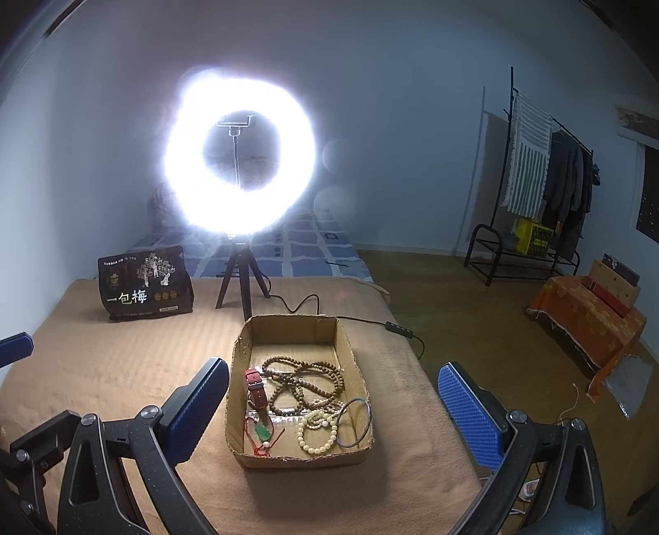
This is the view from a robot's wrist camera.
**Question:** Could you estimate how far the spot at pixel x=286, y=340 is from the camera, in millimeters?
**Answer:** ~466 millimeters

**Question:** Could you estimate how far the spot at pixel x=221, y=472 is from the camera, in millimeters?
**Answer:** ~239 millimeters

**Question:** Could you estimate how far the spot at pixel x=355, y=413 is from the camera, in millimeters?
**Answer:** ~330 millimeters

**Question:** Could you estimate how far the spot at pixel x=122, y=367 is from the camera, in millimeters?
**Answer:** ~341 millimeters

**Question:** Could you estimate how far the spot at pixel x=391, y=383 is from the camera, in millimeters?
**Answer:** ~410 millimeters

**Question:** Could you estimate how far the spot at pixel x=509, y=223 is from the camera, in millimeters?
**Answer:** ~1867 millimeters

